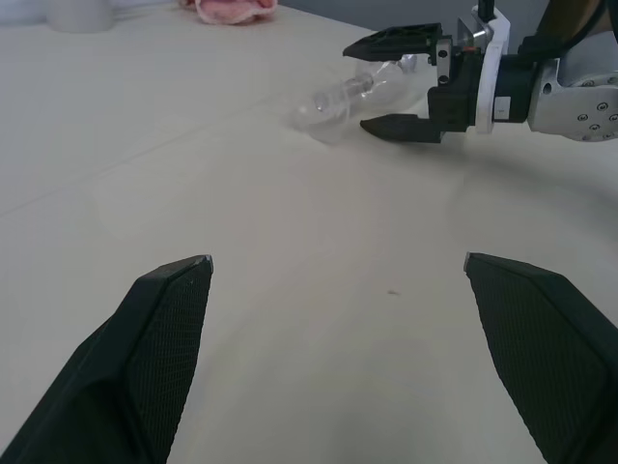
Seen from the camera, the point at (x=558, y=403) lies at a depth of 6.7 centimeters.
As the crow flies, the point at (x=326, y=145) to the point at (x=443, y=238) is 14.3 centimeters.
From the viewpoint of this photo, the point at (x=266, y=191) is 29.0 centimeters away.
